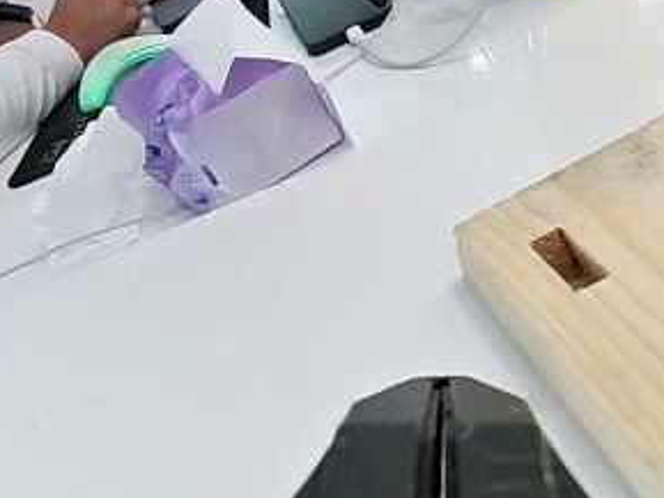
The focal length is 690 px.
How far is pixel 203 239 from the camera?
0.418 metres

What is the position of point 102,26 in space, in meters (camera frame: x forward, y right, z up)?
(0.834, -0.240, 0.232)

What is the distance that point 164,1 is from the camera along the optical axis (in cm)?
93.0

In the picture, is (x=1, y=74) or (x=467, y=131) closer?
(x=467, y=131)

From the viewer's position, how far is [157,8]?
925mm

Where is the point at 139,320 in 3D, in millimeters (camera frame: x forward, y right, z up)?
(379, -99, -39)

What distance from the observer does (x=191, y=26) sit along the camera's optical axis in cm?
48.0

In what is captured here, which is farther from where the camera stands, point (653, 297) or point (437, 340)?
point (437, 340)

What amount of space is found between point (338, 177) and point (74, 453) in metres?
0.200

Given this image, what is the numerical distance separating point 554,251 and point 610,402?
0.080 meters

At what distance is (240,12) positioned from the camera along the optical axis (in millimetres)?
479

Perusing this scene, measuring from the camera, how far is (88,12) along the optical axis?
836 mm

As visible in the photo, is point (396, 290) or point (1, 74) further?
point (1, 74)

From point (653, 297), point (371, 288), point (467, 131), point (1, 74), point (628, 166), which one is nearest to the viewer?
point (653, 297)

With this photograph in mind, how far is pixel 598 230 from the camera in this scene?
0.773 ft

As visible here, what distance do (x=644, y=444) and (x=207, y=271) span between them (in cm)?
26.9

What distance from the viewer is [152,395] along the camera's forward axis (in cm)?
31.8

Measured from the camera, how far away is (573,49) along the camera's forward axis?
417 millimetres

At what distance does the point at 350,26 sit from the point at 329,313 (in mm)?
351

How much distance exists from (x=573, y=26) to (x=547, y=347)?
0.978 ft

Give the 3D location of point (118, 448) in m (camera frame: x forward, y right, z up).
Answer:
(0.299, -0.089, -0.085)

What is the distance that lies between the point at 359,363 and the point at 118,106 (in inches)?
11.77

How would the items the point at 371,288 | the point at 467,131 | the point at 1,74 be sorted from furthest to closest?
the point at 1,74, the point at 467,131, the point at 371,288
